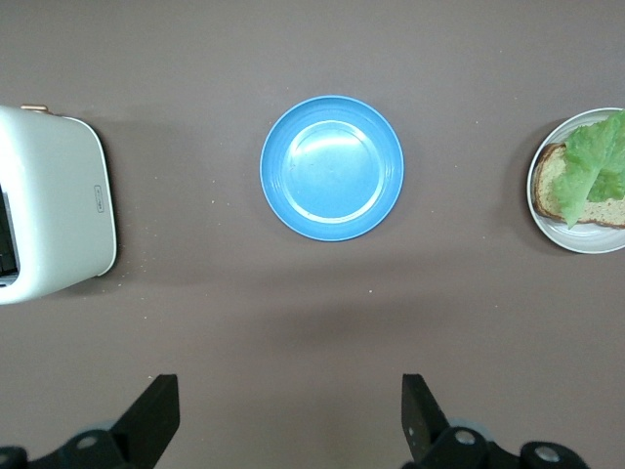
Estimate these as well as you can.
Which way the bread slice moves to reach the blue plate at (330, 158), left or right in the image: left.
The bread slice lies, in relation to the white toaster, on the right side of it in the image.
